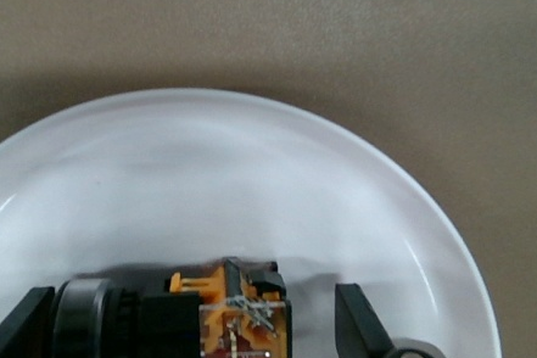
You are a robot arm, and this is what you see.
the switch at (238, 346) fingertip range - 4.1 centimetres
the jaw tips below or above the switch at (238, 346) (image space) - above
